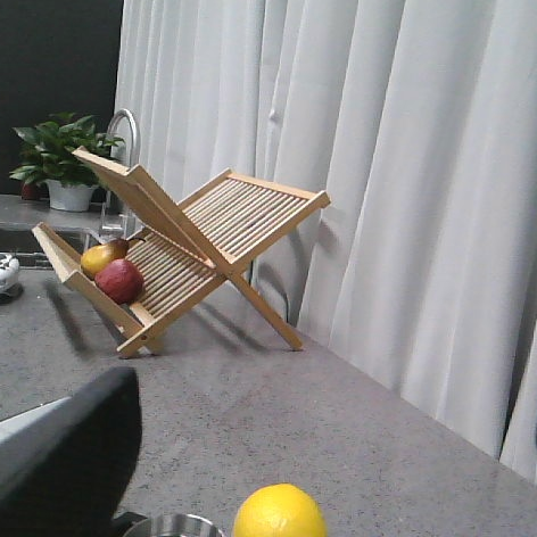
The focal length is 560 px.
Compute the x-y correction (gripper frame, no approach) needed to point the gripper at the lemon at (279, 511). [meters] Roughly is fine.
Move 0.05 meters to the left and 0.23 meters down.
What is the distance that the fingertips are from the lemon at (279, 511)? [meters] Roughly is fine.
That's about 0.30 meters.
